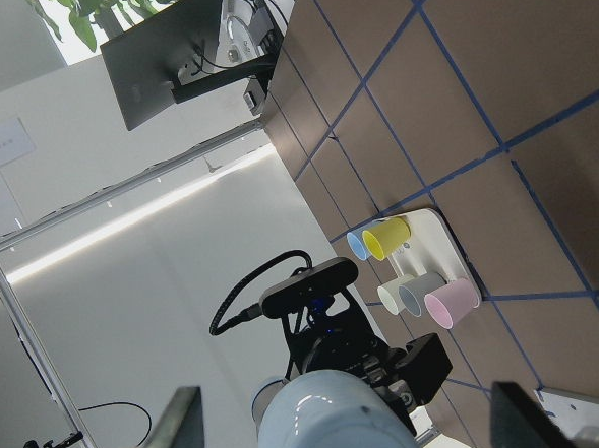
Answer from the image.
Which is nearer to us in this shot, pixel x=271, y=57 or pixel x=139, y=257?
pixel x=271, y=57
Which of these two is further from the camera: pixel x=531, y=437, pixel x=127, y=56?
pixel x=127, y=56
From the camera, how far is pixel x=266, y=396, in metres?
0.52
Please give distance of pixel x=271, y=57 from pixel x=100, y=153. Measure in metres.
1.71
